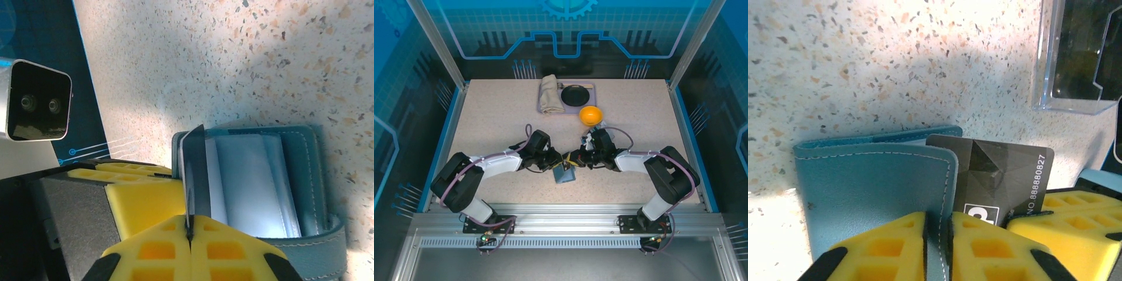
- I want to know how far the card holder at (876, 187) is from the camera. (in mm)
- 91 millimetres
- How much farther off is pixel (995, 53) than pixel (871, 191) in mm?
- 58 millimetres
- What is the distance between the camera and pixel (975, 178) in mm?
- 97 millimetres
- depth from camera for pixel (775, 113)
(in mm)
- 82 millimetres
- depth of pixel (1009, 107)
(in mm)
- 183 millimetres
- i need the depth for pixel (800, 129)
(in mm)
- 90 millimetres
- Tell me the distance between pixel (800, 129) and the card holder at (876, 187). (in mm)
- 38 millimetres
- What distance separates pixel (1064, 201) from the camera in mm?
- 120 millimetres
